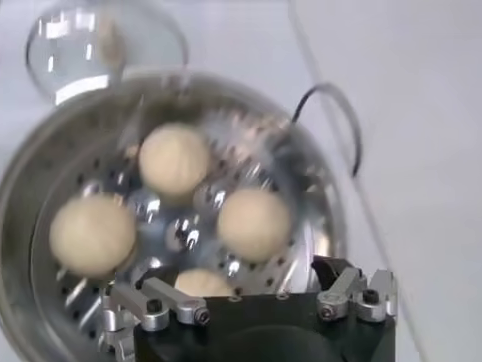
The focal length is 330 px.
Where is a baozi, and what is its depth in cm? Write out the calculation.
Pixel: (172, 159)
Edge pixels: (155, 189), (193, 129)
Size in pixels = √((193 - 155)² + (189 - 129)²) = 71 px
True size ≈ 7.5 cm
Distance from the camera = focal length × true size / size in pixels = 330 × 7.5 / 71 = 34.9 cm
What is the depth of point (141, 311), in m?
0.146
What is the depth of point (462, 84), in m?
0.730
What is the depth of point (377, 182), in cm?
58.4
